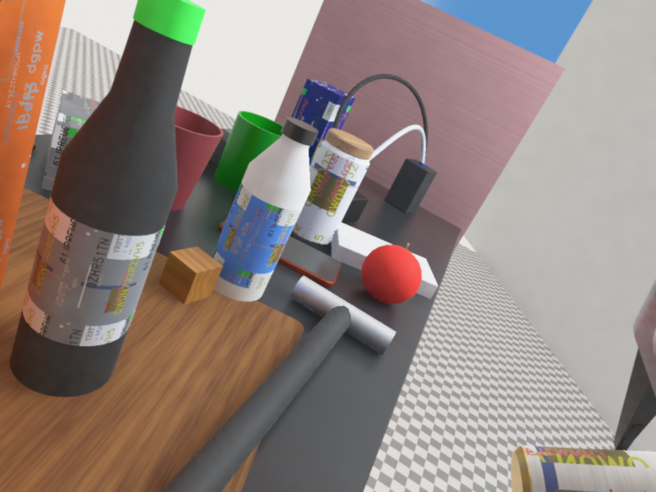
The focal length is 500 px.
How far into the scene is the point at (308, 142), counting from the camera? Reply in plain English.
Somewhere near 42.9 cm.
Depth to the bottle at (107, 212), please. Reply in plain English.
Approximately 24.8 cm.
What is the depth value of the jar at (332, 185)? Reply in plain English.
Somewhere near 63.3 cm.
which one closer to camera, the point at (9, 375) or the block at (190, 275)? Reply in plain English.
That's the point at (9, 375).
